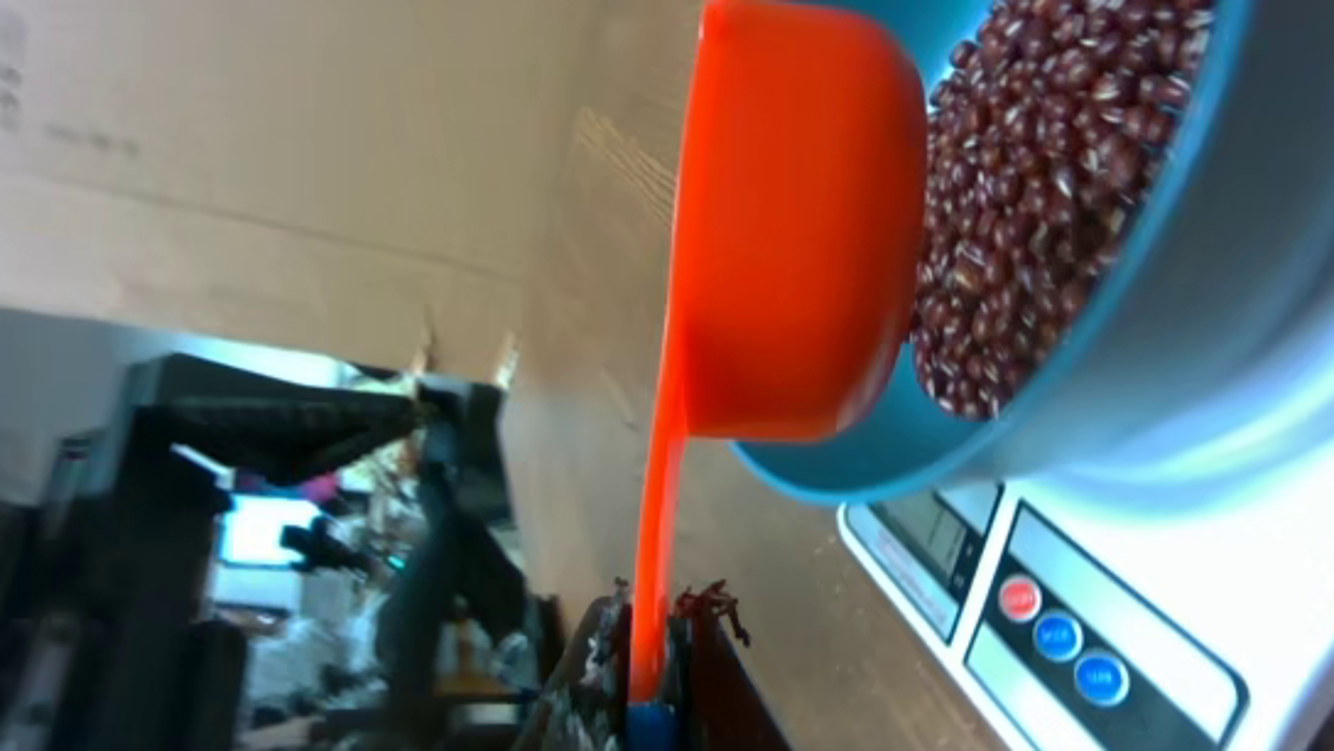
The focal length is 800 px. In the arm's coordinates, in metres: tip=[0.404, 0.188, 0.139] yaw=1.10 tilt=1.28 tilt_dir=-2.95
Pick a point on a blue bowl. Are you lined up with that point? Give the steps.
Blue bowl: at (1249, 207)
Where the gripper would land if lowered straight down: (1297, 668)
Gap right in the picture: about 0.045 m (as if seen from straight overhead; perspective puts the point's pixel left of the landing spot)
Gap up in the picture: about 0.054 m
Picture right, in the arm's axes = (cos(yaw), sin(yaw)) = (cos(1.10), sin(1.10)) = (0.454, 0.891)
Picture up, in the arm's axes = (-sin(yaw), cos(yaw)) = (-0.891, 0.454)
Move = gap right * picture right + gap up * picture up = 0.045 * (0.454, 0.891) + 0.054 * (-0.891, 0.454) = (-0.028, 0.065) m
New position = tip + move = (0.404, 0.188) + (-0.028, 0.065) = (0.376, 0.253) m
Length of the move = sqrt((-0.028)^2 + 0.065^2) = 0.071 m
Lined up (within 0.02 m)? 0.071 >= 0.02, so no
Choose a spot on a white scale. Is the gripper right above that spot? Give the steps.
White scale: at (1151, 597)
Where the gripper would land if lowered straight down: (1297, 668)
Gap right in the picture: about -0.025 m
Gap up in the picture: about 0.015 m
Picture right, in the arm's axes = (cos(yaw), sin(yaw)) = (cos(1.10), sin(1.10)) = (0.454, 0.891)
Picture up, in the arm's axes = (-sin(yaw), cos(yaw)) = (-0.891, 0.454)
Move = gap right * picture right + gap up * picture up = -0.025 * (0.454, 0.891) + 0.015 * (-0.891, 0.454) = (-0.025, -0.015) m
New position = tip + move = (0.404, 0.188) + (-0.025, -0.015) = (0.379, 0.173) m
Length of the move = sqrt((-0.025)^2 + (-0.015)^2) = 0.029 m
Lined up (within 0.02 m)? 0.029 >= 0.02, so no
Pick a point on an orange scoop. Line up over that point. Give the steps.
Orange scoop: at (803, 160)
Where the gripper would land if lowered straight down: (1297, 668)
Gap right in the picture: about 0.027 m (as if seen from straight overhead; perspective puts the point's pixel left of the landing spot)
Gap up in the picture: about 0.053 m
Picture right, in the arm's axes = (cos(yaw), sin(yaw)) = (cos(1.10), sin(1.10)) = (0.454, 0.891)
Picture up, in the arm's axes = (-sin(yaw), cos(yaw)) = (-0.891, 0.454)
Move = gap right * picture right + gap up * picture up = 0.027 * (0.454, 0.891) + 0.053 * (-0.891, 0.454) = (-0.035, 0.048) m
New position = tip + move = (0.404, 0.188) + (-0.035, 0.048) = (0.369, 0.236) m
Length of the move = sqrt((-0.035)^2 + 0.048^2) = 0.059 m
Lined up before the move (within 0.02 m)? 0.059 >= 0.02, so no
